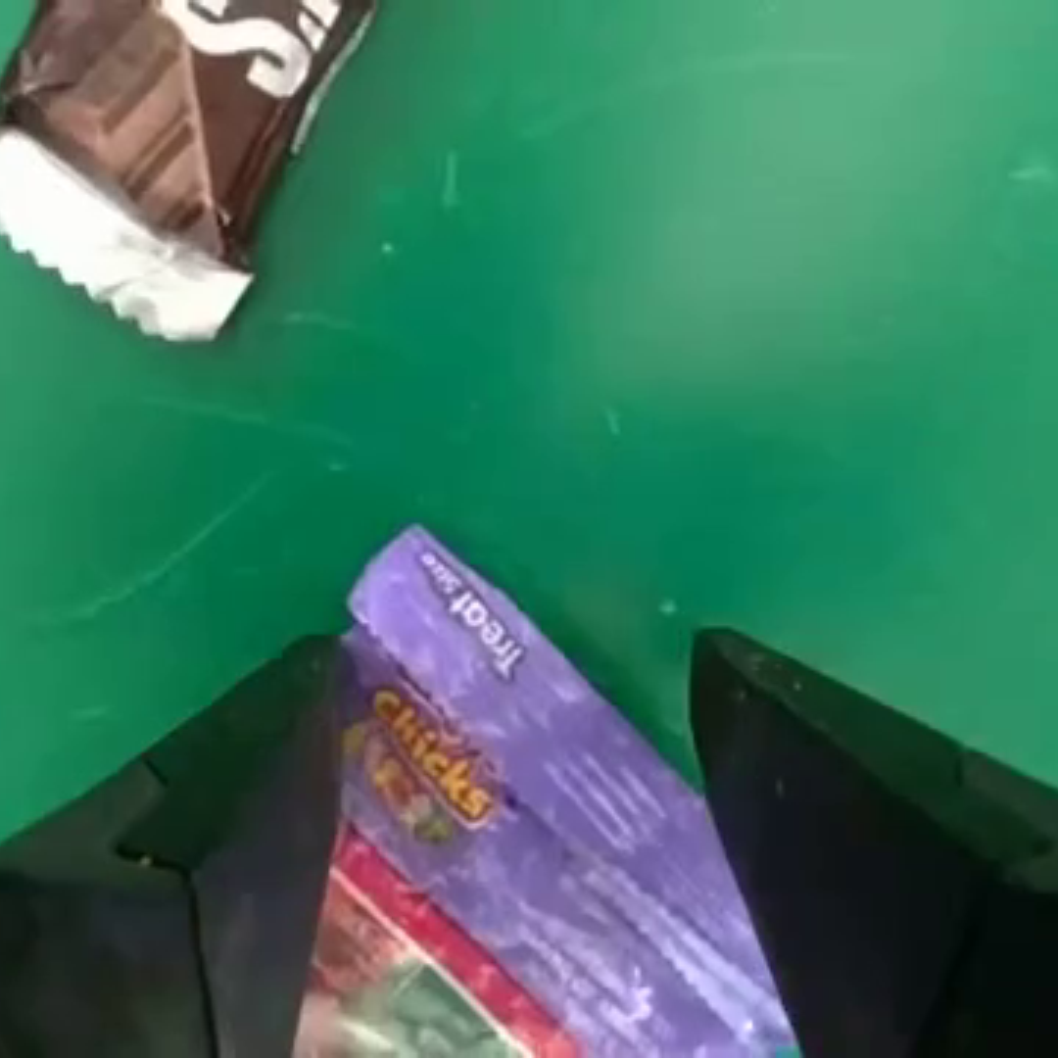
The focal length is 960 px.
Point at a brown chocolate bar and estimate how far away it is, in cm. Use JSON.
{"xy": [160, 92], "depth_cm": 9.0}
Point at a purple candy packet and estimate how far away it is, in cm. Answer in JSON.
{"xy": [530, 868], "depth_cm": 11.0}
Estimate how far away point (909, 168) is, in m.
0.10
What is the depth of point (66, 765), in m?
0.12
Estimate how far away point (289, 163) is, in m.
0.10
